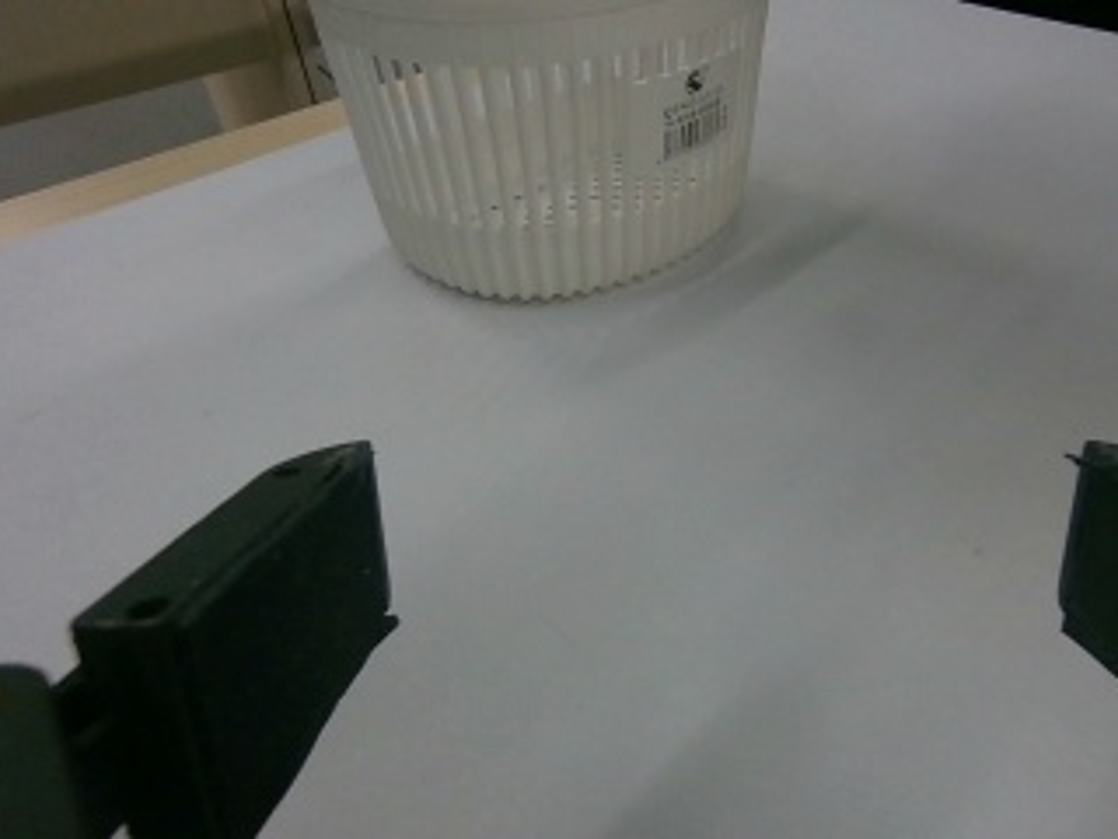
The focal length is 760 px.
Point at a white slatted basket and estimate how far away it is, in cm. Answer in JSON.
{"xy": [553, 113], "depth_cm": 22.0}
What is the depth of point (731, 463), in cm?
21.1
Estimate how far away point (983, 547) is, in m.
0.190
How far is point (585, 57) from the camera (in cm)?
20.9
